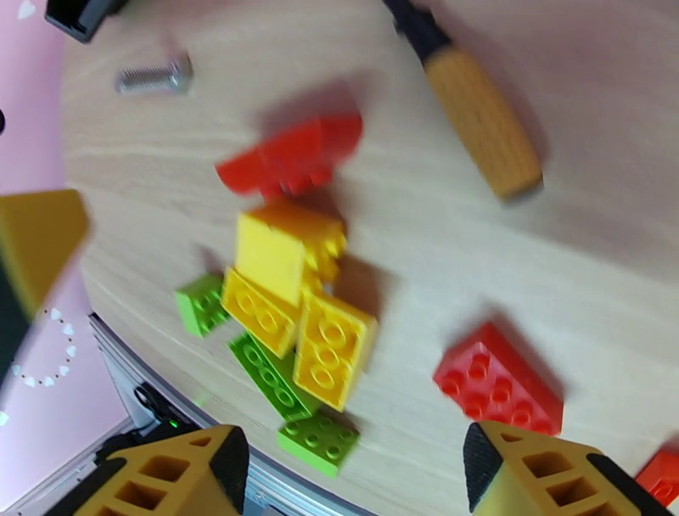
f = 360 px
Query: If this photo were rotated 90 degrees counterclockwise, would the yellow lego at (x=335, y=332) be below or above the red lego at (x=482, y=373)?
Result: Below
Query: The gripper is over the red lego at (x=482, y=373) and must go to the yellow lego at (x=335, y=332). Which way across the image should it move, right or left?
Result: Left
